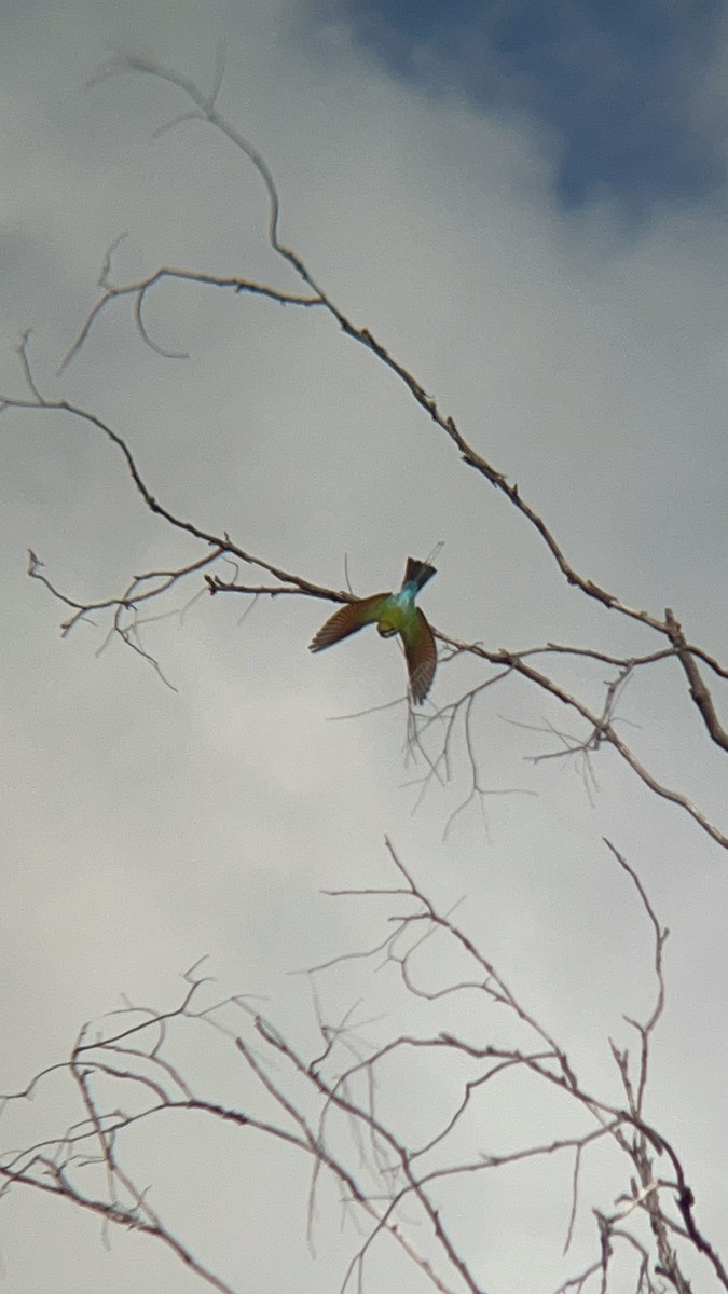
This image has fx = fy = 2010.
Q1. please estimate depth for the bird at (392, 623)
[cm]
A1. 285

